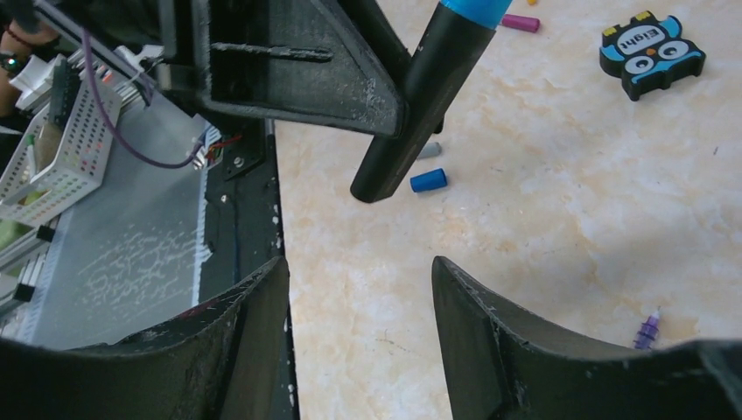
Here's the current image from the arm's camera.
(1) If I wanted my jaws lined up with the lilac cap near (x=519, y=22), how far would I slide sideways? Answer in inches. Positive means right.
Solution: +6.1
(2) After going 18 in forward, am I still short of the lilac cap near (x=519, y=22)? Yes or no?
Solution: no
